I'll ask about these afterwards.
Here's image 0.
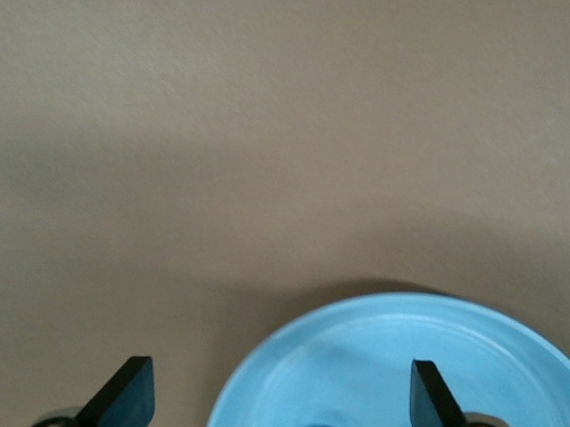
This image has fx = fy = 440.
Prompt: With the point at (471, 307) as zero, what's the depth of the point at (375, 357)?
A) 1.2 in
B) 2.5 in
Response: A)

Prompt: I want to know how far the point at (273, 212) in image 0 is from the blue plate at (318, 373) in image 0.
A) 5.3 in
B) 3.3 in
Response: B)

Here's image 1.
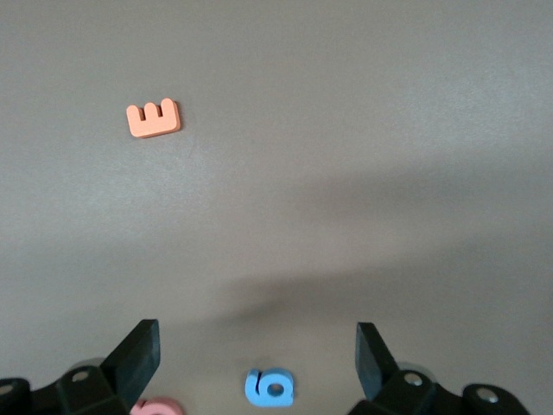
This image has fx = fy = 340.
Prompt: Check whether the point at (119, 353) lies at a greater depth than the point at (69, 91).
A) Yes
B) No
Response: B)

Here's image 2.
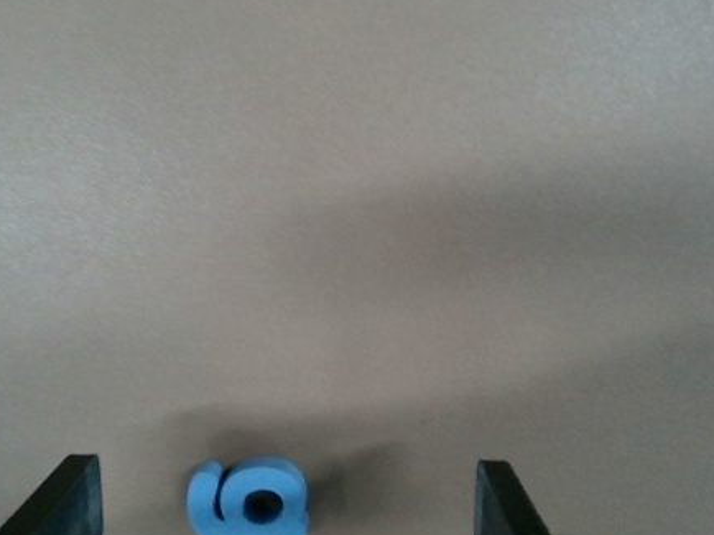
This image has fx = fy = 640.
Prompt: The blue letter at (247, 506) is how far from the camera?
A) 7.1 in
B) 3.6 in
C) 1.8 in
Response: A)

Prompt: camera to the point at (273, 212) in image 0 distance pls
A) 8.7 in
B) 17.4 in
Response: A)

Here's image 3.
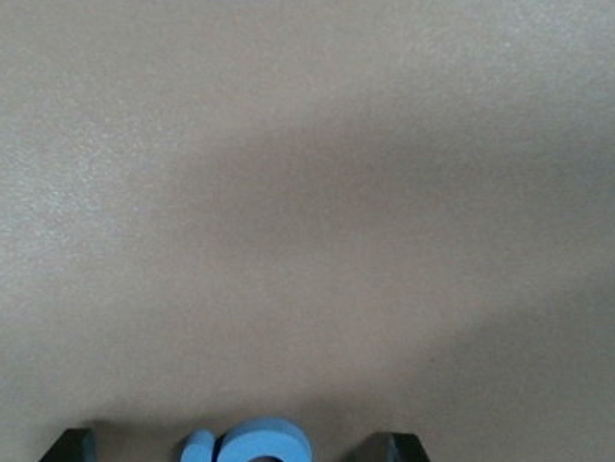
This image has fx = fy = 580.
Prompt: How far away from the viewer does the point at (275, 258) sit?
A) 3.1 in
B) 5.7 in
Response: B)

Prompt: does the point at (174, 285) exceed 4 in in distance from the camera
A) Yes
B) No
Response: A)

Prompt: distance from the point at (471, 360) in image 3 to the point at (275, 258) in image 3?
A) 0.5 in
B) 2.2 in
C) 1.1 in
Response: B)

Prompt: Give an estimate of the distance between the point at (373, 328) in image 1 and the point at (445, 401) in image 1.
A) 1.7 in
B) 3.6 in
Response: A)

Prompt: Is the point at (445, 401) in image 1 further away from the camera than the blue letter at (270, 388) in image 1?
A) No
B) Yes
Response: A)

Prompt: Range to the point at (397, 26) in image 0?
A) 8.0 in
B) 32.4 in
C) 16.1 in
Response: A)

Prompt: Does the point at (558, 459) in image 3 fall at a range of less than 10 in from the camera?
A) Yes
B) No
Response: A)

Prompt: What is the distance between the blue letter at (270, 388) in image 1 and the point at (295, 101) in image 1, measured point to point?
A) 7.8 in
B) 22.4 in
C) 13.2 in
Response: A)

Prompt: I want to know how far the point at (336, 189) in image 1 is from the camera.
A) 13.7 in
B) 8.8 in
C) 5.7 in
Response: B)

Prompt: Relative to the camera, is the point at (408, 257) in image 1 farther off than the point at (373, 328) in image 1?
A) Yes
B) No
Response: A)

